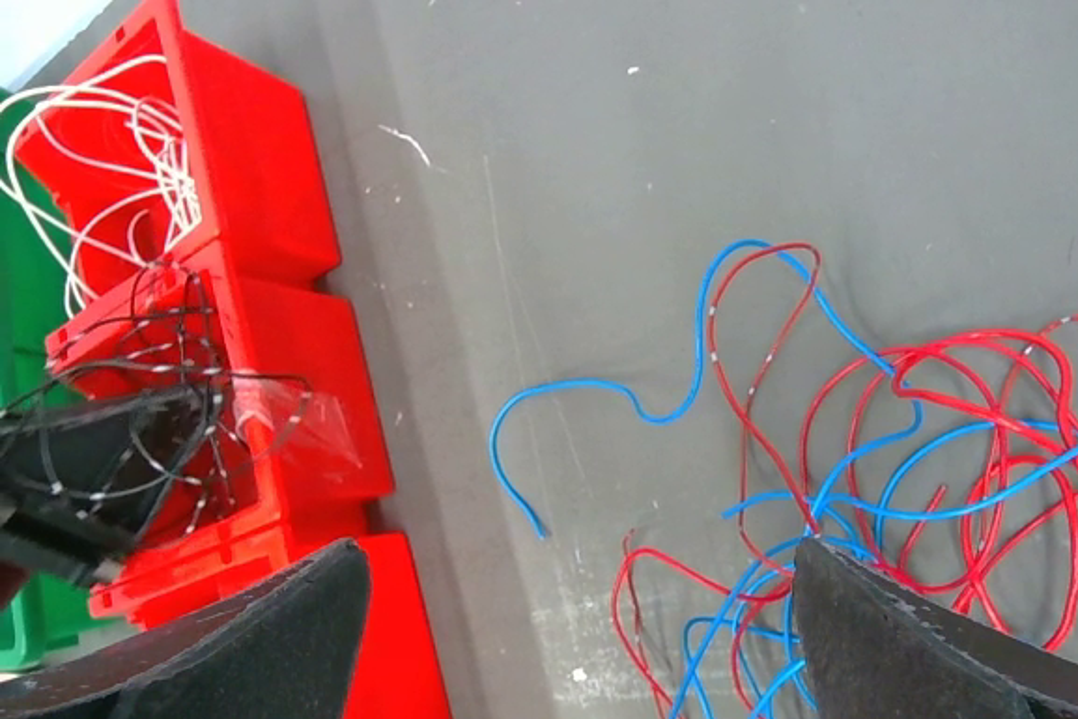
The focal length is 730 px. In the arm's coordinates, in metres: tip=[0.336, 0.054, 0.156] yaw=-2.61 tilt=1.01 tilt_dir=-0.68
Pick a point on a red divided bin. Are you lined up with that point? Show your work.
Red divided bin: pixel (247, 129)
Spot straight below the gripper: (766, 526)
Error right in the image ≈ -0.230 m
Error up in the image ≈ 0.181 m
Image right, in the arm's axes = (cos(yaw), sin(yaw)) = (cos(-2.61), sin(-2.61)) = (-0.862, -0.507)
Image up, in the arm's axes = (-sin(yaw), cos(yaw)) = (0.507, -0.862)
Move = error right × image right + error up × image up = -0.230 × (-0.862, -0.507) + 0.181 × (0.507, -0.862) = (0.290, -0.039) m
Target = tip + move = (0.336, 0.054) + (0.290, -0.039) = (0.626, 0.015) m
Length of the move = √(0.290² + (-0.039)²) = 0.293 m
Lined up (within 0.02 m)? 0.293 ≥ 0.02, so no
